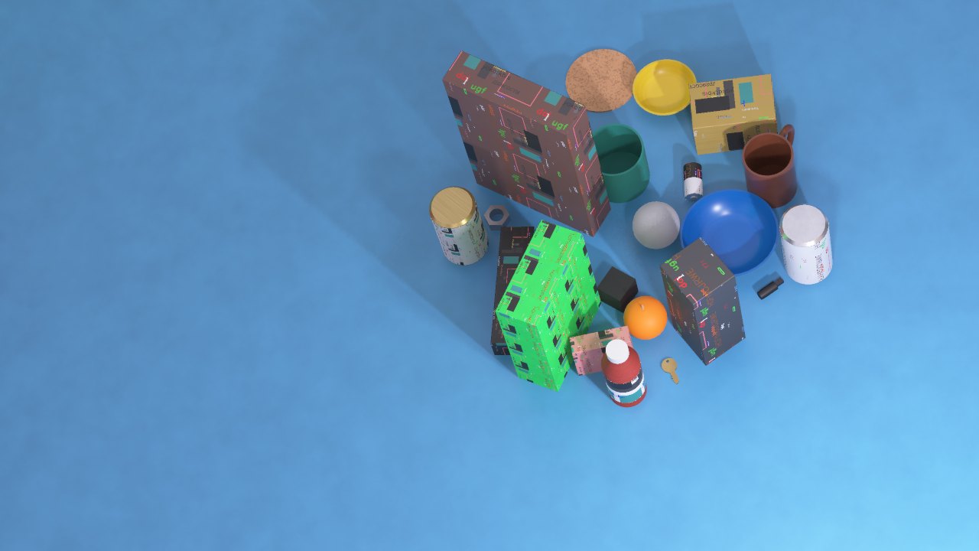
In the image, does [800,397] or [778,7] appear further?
[778,7]

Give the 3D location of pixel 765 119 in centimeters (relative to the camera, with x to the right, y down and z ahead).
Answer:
(38.5, -21.8, 392.4)

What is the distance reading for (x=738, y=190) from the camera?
392.6cm

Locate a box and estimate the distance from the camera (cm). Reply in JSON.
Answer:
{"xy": [703, 301], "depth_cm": 369.3}

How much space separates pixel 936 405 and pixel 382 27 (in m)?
1.021

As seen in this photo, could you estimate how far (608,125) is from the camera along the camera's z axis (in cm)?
395.4

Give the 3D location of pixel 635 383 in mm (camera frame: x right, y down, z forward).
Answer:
(196, 145, 3786)

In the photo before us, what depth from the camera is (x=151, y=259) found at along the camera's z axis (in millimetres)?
4065

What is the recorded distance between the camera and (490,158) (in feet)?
12.875

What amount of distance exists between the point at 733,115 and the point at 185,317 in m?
0.830

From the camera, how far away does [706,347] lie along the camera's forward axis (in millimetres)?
3806

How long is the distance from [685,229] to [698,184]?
0.075m

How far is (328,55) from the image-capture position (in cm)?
417.6

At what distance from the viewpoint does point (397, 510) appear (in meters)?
3.827

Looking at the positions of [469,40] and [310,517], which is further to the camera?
[469,40]

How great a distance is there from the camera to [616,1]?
4.140 meters

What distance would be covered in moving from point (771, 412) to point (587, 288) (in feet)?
0.987
